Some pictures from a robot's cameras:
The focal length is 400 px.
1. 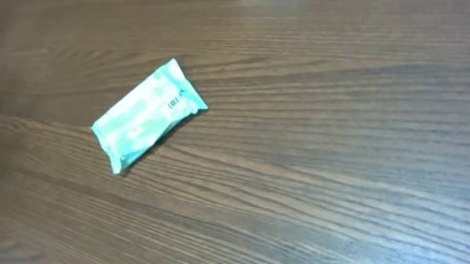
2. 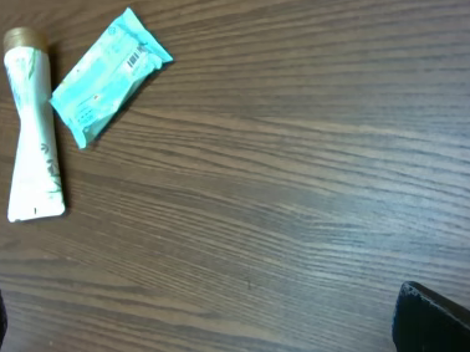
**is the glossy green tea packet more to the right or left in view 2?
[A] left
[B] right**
A

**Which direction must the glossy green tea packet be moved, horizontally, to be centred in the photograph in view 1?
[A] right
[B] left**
A

